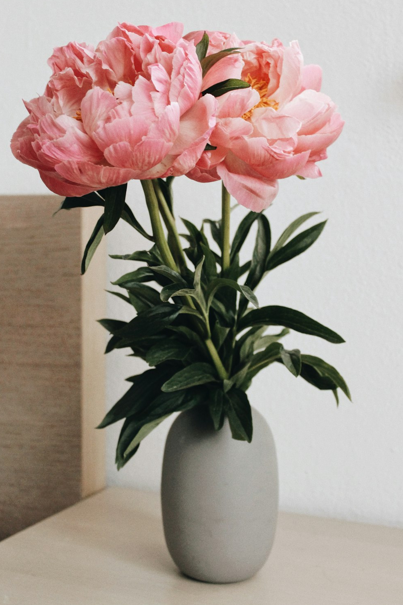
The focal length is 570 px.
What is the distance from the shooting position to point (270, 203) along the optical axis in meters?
0.45

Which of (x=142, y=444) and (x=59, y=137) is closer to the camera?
(x=59, y=137)

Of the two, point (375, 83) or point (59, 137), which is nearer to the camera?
point (59, 137)

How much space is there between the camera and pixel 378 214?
73cm

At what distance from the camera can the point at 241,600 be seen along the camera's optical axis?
530mm

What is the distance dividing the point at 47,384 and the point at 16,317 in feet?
0.37

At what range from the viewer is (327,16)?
74 centimetres

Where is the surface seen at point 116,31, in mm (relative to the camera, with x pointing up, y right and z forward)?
(196, -62, 410)

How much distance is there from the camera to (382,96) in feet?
2.36

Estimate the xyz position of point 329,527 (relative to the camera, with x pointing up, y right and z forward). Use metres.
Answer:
(-0.28, 0.16, 0.71)

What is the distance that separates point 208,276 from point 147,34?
224 millimetres

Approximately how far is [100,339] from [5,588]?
0.38 m

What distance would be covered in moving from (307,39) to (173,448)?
0.55 metres

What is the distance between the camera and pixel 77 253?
809mm

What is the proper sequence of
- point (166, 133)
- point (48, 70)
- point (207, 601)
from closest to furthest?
1. point (166, 133)
2. point (207, 601)
3. point (48, 70)

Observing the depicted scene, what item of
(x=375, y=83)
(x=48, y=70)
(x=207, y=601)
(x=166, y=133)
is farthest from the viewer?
(x=48, y=70)

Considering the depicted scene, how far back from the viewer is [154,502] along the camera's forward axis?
0.79 m

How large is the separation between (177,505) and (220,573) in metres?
0.08

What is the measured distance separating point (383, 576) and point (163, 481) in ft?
0.81

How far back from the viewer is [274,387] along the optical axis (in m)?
0.78

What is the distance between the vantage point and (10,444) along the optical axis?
0.86 m

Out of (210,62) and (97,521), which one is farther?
(97,521)

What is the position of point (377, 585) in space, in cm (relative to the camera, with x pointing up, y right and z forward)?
(-28, 17, 56)
